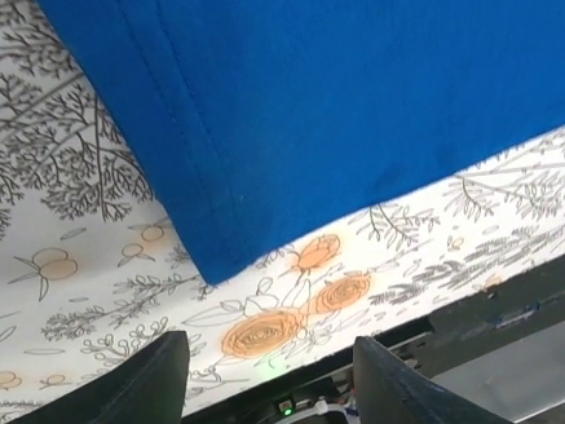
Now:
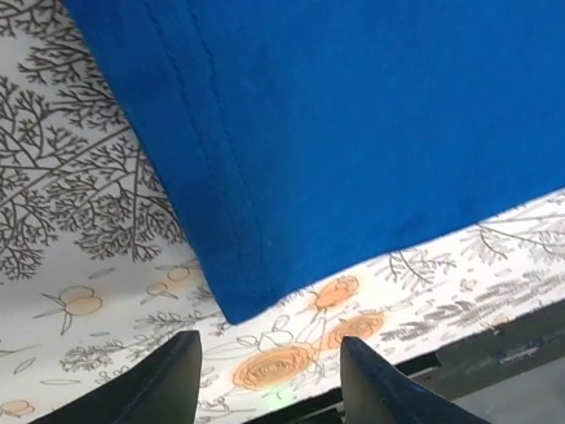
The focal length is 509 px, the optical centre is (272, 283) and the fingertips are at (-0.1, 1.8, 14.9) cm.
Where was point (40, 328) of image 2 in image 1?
[17, 294]
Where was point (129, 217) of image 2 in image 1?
[95, 173]
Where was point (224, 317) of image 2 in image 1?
[204, 280]
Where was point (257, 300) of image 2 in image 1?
[235, 259]
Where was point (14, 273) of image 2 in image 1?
out of view
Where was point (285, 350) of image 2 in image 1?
[272, 316]
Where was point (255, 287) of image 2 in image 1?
[231, 246]
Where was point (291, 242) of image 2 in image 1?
[265, 197]
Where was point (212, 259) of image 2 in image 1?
[184, 216]
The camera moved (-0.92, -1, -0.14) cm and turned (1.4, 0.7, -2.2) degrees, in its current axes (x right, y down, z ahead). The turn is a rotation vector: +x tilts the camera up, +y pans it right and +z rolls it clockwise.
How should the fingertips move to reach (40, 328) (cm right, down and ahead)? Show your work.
Same point in image 1: (17, 294)
Lens distortion: small
Corrected for the turn = (17, 294) rotated by (-1.4, -0.7, 2.2) degrees = (9, 297)
Shift in x = 9 - 40 = -31 px
Pixels from centre = 9 - 272 = -263 px
Depth = (focal length * move right - pixels from centre * move ahead) / shift = (509 * (-0.92) - (-263) * (-0.14)) / (-31) = (-468.28 - 36.82) / (-31) = -505.1 / (-31) = 16.3 cm
Right of the camera = (x - centre x) * depth / focal length = (40 - 272) * 16.3 / 509 = -7.4 cm
Down from the camera = (y - centre y) * depth / focal length = (328 - 283) * 16.3 / 509 = 1.4 cm
Offset = (right, down, depth) - fingertips = (-7.4, 1.4, 16.3) - (-0.1, 1.8, 14.9) = (-7.3, -0.4, 1.4) cm
Is that point where the fingertips would close? no
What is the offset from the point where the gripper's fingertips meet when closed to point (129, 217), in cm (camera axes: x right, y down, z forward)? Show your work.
Same point in image 1: (95, 173)
Lens distortion: small
Corrected for the turn = (95, 173) rotated by (-1.4, -0.7, 2.2) degrees = (93, 179)
Shift in y = 179 - 217 = -38 px
Pixels from centre = 179 - 283 = -104 px
Depth = (focal length * move down - pixels from centre * move ahead) / shift = (509 * (-1) - (-104) * (-0.14)) / (-38) = (-509 - 14.56) / (-38) = -523.56 / (-38) = 13.8 cm
Right of the camera = (x - centre x) * depth / focal length = (129 - 272) * 13.8 / 509 = -3.9 cm
Down from the camera = (y - centre y) * depth / focal length = (217 - 283) * 13.8 / 509 = -1.8 cm
Offset = (right, down, depth) - fingertips = (-3.9, -1.8, 13.8) - (-0.1, 1.8, 14.9) = (-3.8, -3.6, -1.1) cm
Is that point where the fingertips would close? no
